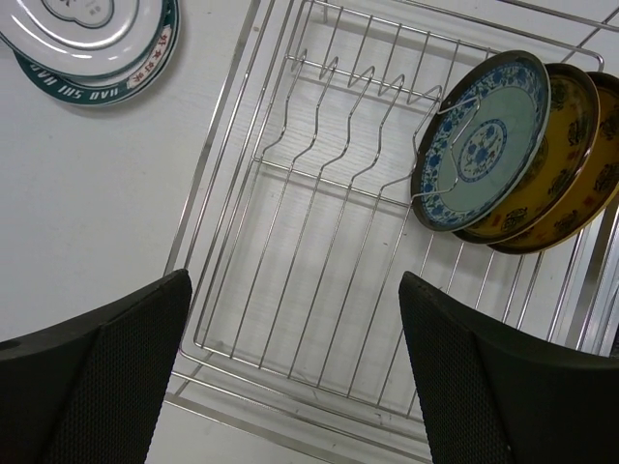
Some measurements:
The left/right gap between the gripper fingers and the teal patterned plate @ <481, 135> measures one hundred forty-eight millimetres right.
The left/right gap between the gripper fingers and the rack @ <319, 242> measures fifteen millimetres right.
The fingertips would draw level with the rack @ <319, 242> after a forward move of one hundred sixty-four millimetres.
